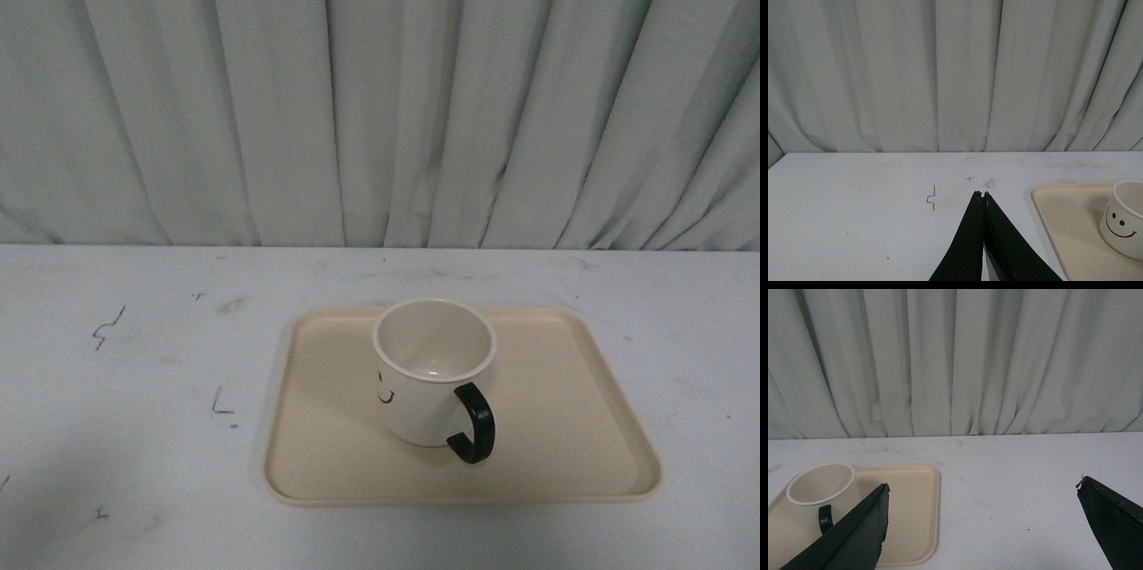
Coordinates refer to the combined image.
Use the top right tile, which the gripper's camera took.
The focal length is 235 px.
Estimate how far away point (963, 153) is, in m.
0.613
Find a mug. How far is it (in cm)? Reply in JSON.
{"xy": [1123, 219], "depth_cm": 32.9}
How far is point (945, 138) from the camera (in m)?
0.574
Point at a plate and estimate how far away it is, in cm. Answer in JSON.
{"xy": [1066, 222], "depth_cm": 41.1}
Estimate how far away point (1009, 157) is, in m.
0.595
